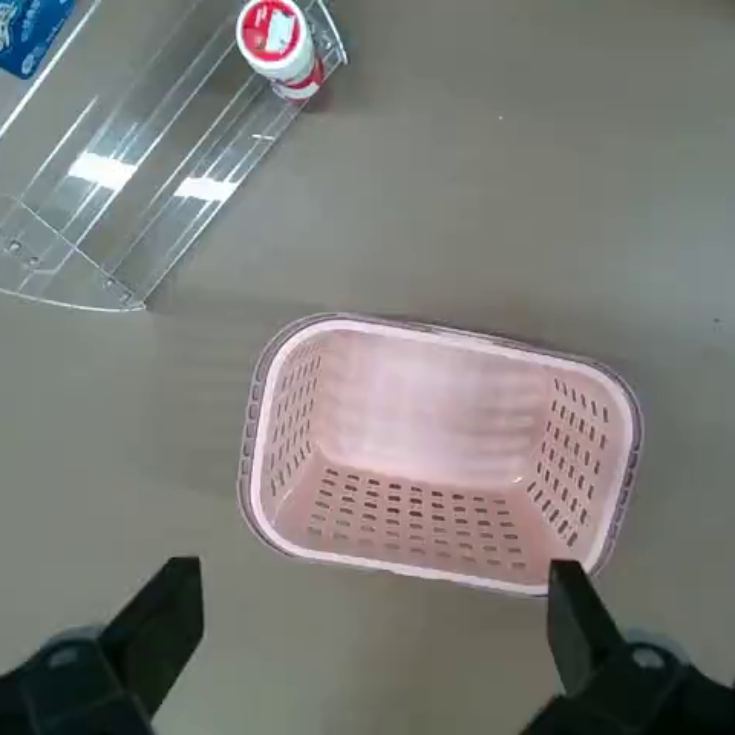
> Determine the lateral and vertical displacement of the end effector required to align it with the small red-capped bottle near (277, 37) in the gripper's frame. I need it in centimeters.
The gripper should go 10 cm to the left and 27 cm up.
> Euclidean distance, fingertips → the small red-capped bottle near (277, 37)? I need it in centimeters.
The gap is 43 cm.
